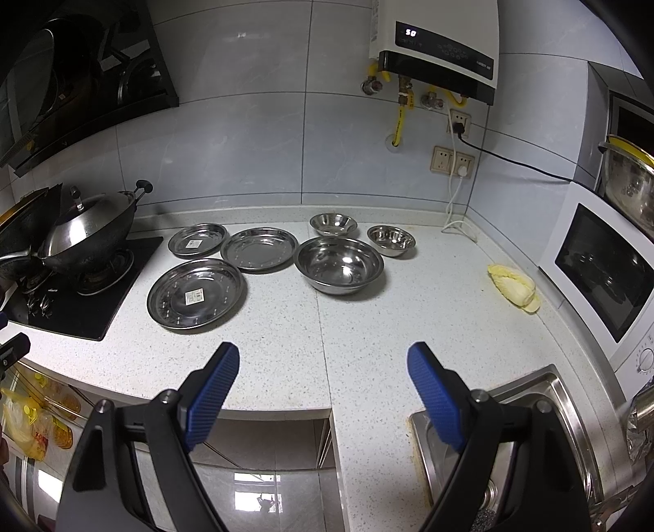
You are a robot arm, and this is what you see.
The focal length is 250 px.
[INFO] distance from camera to the spot at 259,343: 384 millimeters
[INFO] distance from camera to the spot at 360,435: 274 millimeters
[INFO] distance from camera to the large bowl at 339,264: 556 millimeters
